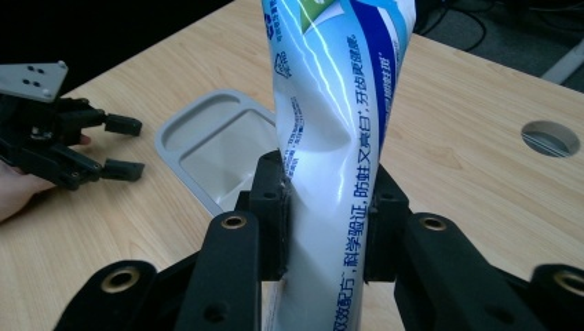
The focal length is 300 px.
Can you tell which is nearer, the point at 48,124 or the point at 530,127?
the point at 48,124

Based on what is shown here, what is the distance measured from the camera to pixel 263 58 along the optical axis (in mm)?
442

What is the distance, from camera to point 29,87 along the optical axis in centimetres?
25.0

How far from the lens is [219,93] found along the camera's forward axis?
9.19 inches

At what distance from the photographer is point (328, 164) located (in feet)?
0.257

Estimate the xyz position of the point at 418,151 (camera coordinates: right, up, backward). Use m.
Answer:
(0.133, 0.015, -0.314)

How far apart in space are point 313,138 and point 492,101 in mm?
349

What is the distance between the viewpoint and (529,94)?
1.112 feet

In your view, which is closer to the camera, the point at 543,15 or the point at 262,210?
the point at 262,210

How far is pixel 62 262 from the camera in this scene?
293 mm

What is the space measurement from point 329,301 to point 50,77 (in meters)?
0.317

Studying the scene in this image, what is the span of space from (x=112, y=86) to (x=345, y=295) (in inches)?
19.47

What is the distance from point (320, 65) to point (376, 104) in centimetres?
1.7

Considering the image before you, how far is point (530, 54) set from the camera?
50.95 inches

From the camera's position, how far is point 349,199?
7.8 centimetres

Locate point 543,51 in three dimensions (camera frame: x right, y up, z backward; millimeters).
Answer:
(1097, 494, -1295)

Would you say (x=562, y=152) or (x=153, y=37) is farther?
(x=153, y=37)
